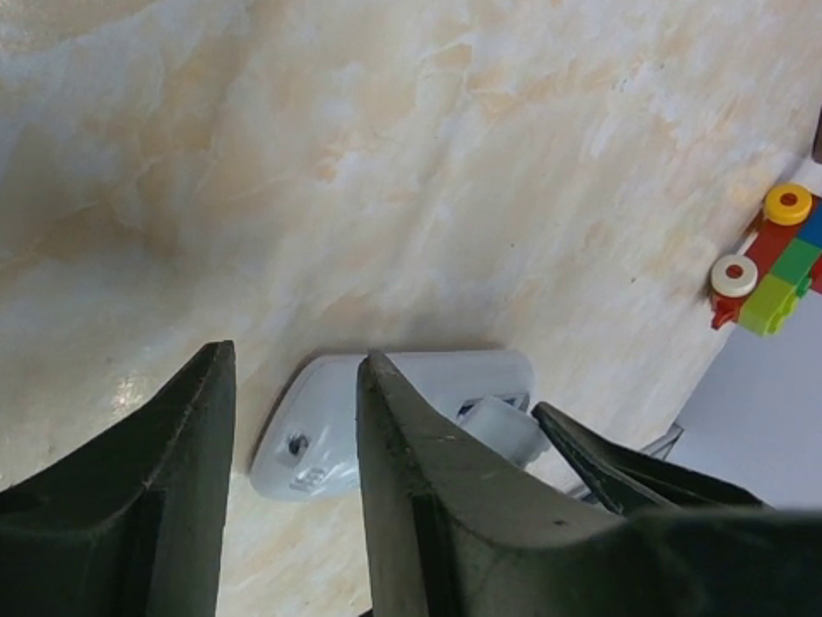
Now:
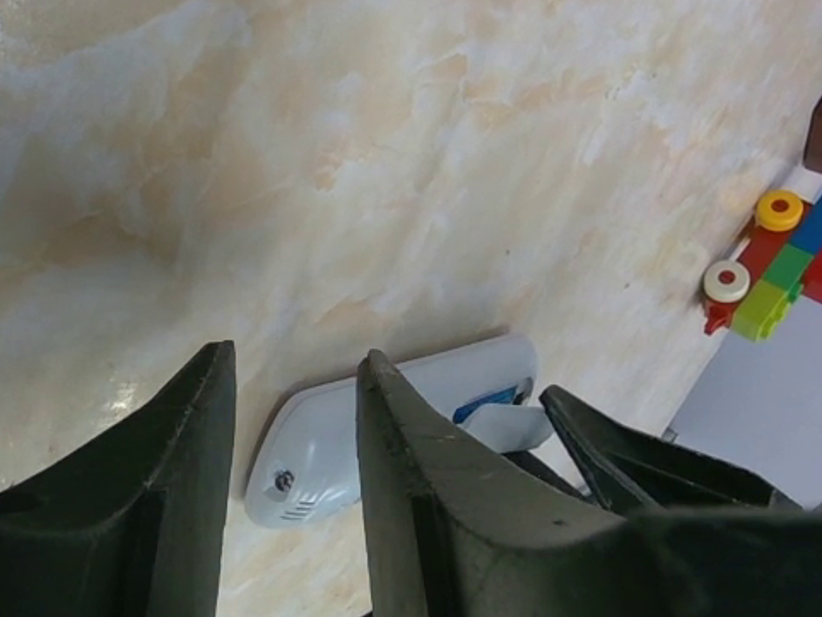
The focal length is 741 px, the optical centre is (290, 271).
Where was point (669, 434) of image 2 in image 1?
[673, 433]
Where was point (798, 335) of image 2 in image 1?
[806, 331]
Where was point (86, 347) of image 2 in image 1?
[83, 342]
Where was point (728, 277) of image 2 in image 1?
[736, 271]
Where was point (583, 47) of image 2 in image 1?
[590, 37]
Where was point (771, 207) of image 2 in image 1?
[780, 201]
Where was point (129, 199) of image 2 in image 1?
[125, 190]
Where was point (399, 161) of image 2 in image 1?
[402, 153]
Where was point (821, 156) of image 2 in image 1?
out of view
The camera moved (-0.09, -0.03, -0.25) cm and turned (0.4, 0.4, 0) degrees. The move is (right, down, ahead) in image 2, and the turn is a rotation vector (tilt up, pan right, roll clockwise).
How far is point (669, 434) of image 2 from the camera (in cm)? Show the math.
Match in image 1: (673, 433)
Lens distortion: small
With the camera's turn undone = (673, 433) rotated by (-0.4, -0.4, 0) degrees = (667, 438)
Parallax in y = 438 - 434 = 4 px, too small to triangulate
Depth by eye ≈ 81.5 cm
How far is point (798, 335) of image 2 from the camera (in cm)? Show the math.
Match in image 1: (806, 331)
Lens distortion: small
With the camera's turn undone = (806, 331) rotated by (-0.4, -0.4, 0) degrees = (799, 336)
Parallax in x = 799 - 798 = 1 px, too small to triangulate
Depth by eye ≈ 74.7 cm
